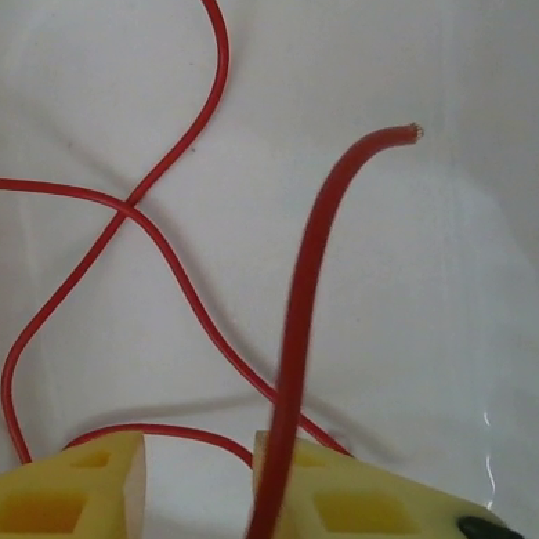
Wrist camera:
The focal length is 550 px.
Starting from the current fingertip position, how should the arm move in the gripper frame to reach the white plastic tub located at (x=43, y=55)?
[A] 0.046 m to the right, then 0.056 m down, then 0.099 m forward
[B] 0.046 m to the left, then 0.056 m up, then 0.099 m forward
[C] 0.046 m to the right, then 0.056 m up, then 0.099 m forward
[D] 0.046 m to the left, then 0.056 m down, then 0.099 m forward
[B] 0.046 m to the left, then 0.056 m up, then 0.099 m forward
